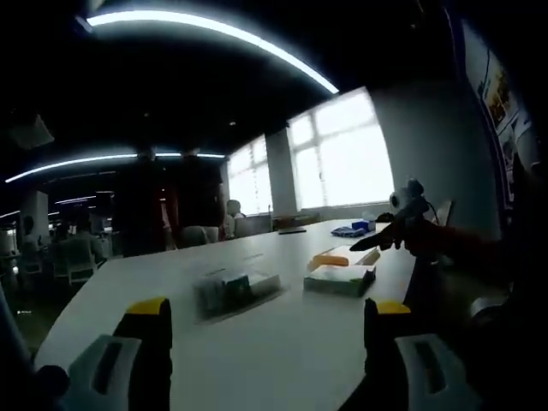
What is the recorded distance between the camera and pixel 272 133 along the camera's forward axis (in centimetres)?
361.9

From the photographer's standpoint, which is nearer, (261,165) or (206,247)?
(206,247)

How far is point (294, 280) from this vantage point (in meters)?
0.421

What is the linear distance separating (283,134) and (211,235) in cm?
282.8

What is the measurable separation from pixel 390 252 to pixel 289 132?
10.982 ft

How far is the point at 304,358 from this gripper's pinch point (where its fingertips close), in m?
0.125

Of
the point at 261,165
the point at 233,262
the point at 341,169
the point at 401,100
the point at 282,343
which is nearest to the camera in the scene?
the point at 282,343

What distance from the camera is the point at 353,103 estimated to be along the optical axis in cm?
223.9

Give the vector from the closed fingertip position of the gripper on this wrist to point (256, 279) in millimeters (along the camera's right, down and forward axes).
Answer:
(-28, 81, 232)

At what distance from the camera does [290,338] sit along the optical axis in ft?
0.661

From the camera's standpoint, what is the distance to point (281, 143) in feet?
11.350

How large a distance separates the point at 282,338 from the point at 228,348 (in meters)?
0.074

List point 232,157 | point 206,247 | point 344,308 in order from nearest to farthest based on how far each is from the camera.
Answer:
point 344,308
point 206,247
point 232,157

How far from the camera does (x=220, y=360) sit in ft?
0.527

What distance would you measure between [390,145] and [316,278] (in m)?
2.462

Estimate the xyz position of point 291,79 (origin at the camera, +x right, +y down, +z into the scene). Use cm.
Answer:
(32.8, -222.7, 232.3)

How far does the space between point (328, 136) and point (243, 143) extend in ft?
8.026

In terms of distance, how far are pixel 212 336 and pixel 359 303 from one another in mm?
242

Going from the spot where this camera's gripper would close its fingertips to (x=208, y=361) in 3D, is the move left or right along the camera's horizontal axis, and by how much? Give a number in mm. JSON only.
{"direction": "left", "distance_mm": 73}

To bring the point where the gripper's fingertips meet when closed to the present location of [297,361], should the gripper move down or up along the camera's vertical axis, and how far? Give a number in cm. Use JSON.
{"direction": "down", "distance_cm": 11.4}

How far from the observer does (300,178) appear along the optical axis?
128.45 inches

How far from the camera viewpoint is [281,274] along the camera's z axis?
0.475 metres

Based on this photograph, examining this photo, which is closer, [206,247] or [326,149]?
[206,247]

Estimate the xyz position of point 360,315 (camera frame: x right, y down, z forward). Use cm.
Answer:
(13.6, 15.3, 22.3)

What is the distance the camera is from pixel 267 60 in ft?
6.038

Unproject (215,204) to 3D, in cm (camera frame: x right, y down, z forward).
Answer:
(-43.1, -9.0, 134.6)

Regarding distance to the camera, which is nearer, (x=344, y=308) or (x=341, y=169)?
(x=344, y=308)
